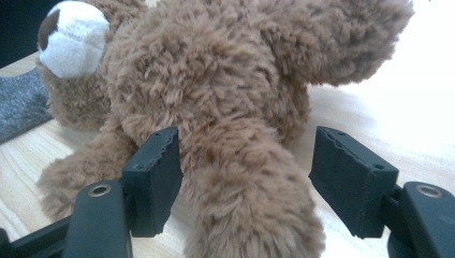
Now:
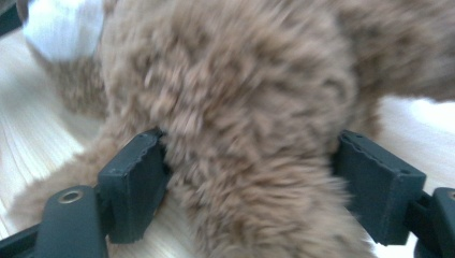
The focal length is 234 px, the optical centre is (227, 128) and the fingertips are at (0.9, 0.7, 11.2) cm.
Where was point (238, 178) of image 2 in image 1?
[208, 128]
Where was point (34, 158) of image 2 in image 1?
[34, 167]
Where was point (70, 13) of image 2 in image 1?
[80, 40]
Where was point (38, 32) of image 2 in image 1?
[53, 55]
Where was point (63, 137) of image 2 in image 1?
[61, 148]
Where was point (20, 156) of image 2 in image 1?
[20, 167]
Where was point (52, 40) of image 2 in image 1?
[64, 61]
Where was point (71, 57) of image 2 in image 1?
[78, 74]
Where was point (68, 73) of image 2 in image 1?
[74, 87]
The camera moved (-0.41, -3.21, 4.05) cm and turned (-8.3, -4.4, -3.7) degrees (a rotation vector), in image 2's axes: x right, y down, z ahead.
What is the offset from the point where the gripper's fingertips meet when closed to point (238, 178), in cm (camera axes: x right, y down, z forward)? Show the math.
Same point in image 1: (208, 128)
Lens distortion: small
Corrected for the turn = (208, 128) rotated by (8.3, 4.4, 3.7) degrees = (227, 93)
Shift in y = 93 − 178 = -85 px
Pixels from centre = 93 − 128 = -35 px
Depth = (focal length × move down − pixels from centre × move ahead) ÷ shift = (234 × (-3.21) − (-35) × 4.05) ÷ (-85) = (-751.14 − (-141.75)) ÷ (-85) = -609.39 ÷ (-85) = 7.2 cm
Right of the camera = (x − centre x) × depth ÷ focal length = (238 − 227) × 7.2 ÷ 234 = 0.3 cm
Down from the camera = (y − centre y) × depth ÷ focal length = (178 − 128) × 7.2 ÷ 234 = 1.5 cm
From the fingertips = (right, down, depth) − fingertips = (0.3, 1.5, 7.2) − (0.9, 0.7, 11.2) = (-0.6, 0.8, -4.0) cm
Between the fingers? maybe
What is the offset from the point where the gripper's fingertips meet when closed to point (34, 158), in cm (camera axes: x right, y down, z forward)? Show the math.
Same point in image 1: (34, 167)
Lens distortion: small
Corrected for the turn = (34, 167) rotated by (8.3, 4.4, 3.7) degrees = (63, 120)
Shift in y = 120 − 158 = -38 px
Pixels from centre = 120 − 128 = -8 px
Depth = (focal length × move down − pixels from centre × move ahead) ÷ shift = (234 × (-3.21) − (-8) × 4.05) ÷ (-38) = (-751.14 − (-32.4)) ÷ (-38) = -718.74 ÷ (-38) = 18.9 cm
Right of the camera = (x − centre x) × depth ÷ focal length = (34 − 227) × 18.9 ÷ 234 = -15.6 cm
Down from the camera = (y − centre y) × depth ÷ focal length = (158 − 128) × 18.9 ÷ 234 = 2.4 cm
From the fingertips = (right, down, depth) − fingertips = (-15.6, 2.4, 18.9) − (0.9, 0.7, 11.2) = (-16.5, 1.7, 7.7) cm
Between the fingers? no
